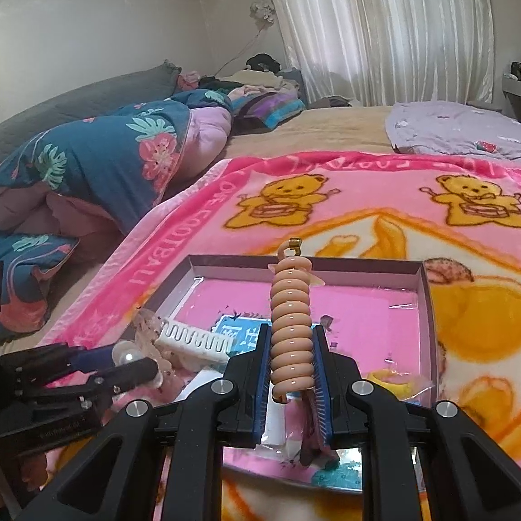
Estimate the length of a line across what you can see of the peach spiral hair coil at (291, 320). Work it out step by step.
Real span ≈ 1.7 cm
Edge pixels: (271, 320), (311, 320)
Span in pixels = 311 - 271 = 40 px
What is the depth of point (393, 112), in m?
1.12
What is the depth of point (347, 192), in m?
0.51
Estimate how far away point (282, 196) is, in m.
0.55
